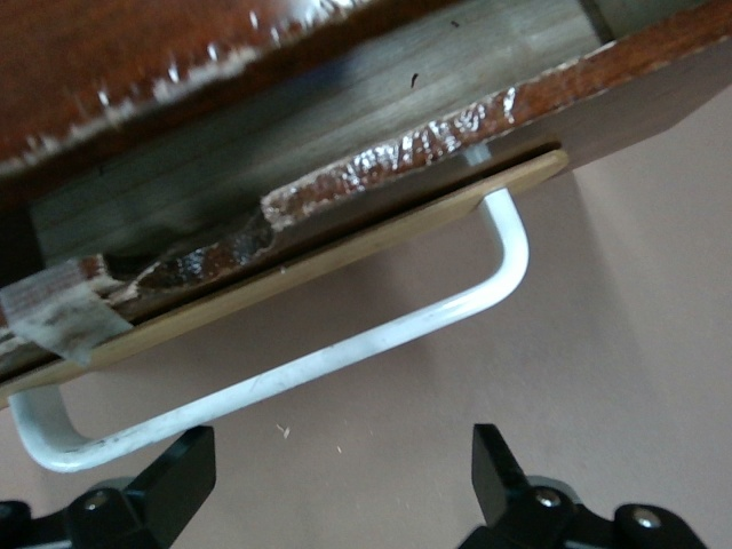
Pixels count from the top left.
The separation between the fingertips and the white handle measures 9.8 cm.
